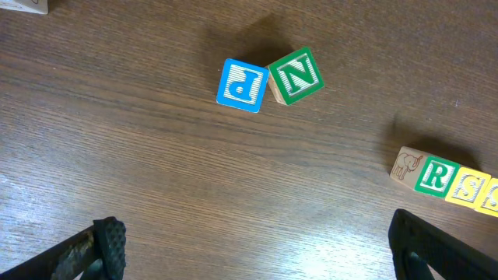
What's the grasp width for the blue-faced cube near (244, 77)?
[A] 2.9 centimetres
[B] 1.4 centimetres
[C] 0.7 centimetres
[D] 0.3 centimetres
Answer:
A
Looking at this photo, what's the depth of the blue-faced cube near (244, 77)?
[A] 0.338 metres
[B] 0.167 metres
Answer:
B
